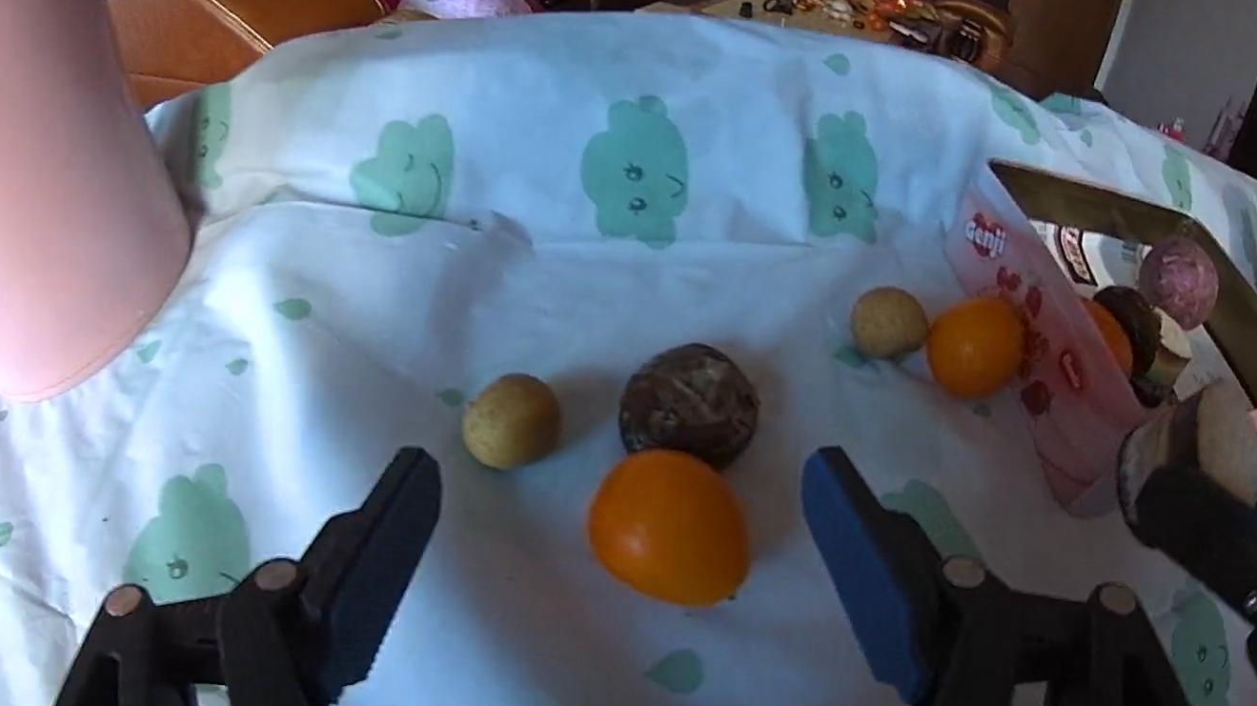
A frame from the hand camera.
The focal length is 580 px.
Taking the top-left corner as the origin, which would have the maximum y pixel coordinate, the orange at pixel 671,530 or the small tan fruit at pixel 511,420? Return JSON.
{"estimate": "the orange"}
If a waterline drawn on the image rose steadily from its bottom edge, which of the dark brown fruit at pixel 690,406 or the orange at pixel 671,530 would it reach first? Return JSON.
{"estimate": "the orange"}
